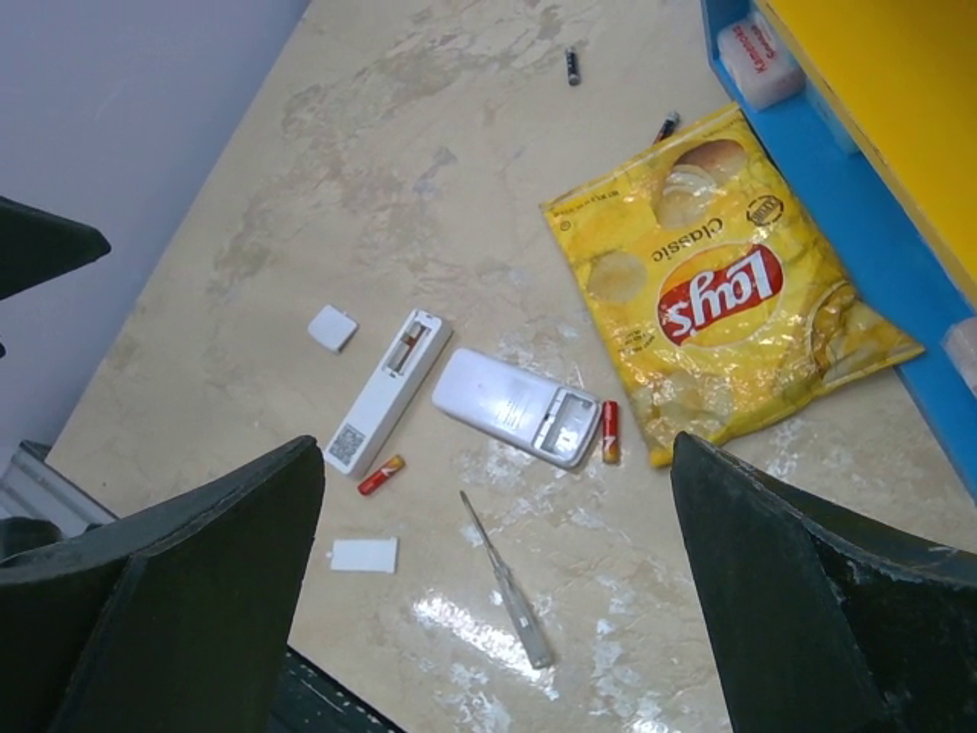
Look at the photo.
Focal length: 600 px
Input: Determine the 3D coordinates of the QR-code label in the camera frame, defined as x right, y down, z forward, and express them in meters.
Output: (-0.122, 0.052, 0.492)
